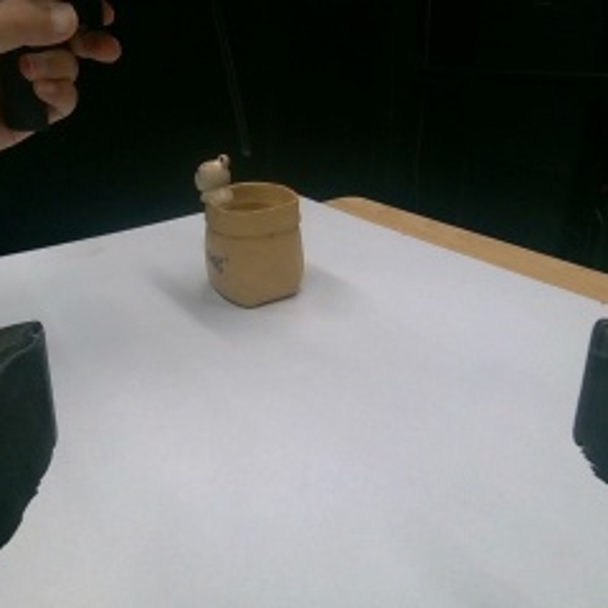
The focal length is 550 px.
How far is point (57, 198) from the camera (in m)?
1.076
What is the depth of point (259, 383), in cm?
33.4
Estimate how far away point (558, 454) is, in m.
0.269
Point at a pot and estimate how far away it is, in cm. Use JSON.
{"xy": [254, 241], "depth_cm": 40.0}
